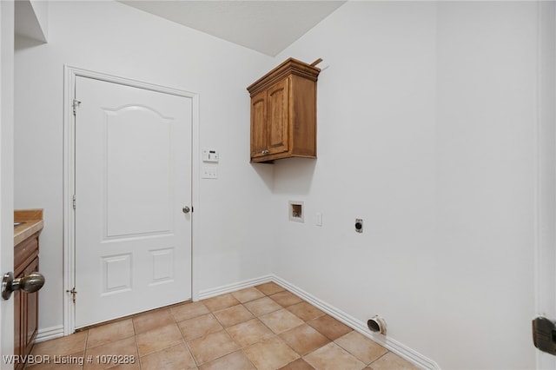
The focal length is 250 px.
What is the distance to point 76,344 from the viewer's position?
1811mm

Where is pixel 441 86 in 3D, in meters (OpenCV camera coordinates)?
(0.96, -0.58, 1.47)

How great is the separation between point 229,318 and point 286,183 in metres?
1.41

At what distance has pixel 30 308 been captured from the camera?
1.63 metres

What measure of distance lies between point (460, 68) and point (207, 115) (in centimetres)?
209

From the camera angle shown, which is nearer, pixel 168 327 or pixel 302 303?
pixel 168 327

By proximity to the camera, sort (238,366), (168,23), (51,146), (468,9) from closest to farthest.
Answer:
(468,9) < (238,366) < (51,146) < (168,23)

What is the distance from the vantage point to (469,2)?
4.34 ft

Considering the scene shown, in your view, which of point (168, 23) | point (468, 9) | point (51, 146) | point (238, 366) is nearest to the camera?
point (468, 9)

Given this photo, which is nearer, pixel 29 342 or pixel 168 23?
pixel 29 342

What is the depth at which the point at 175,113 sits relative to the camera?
239 cm

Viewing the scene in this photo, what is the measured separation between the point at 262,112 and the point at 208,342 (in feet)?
6.81

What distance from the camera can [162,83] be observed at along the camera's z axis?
7.61 ft

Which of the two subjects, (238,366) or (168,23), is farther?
(168,23)

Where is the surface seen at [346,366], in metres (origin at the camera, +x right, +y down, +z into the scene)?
(0.43, 1.15, 1.59)

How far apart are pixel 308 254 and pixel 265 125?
1367 millimetres

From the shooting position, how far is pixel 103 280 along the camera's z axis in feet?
6.86

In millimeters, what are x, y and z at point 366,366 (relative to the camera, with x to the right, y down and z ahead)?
(556, 1147, 1591)

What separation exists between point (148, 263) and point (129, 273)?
154 millimetres

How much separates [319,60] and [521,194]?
68.2 inches

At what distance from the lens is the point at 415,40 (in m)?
1.62

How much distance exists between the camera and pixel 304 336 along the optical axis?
1.91 meters

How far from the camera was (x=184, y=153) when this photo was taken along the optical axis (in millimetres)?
2434
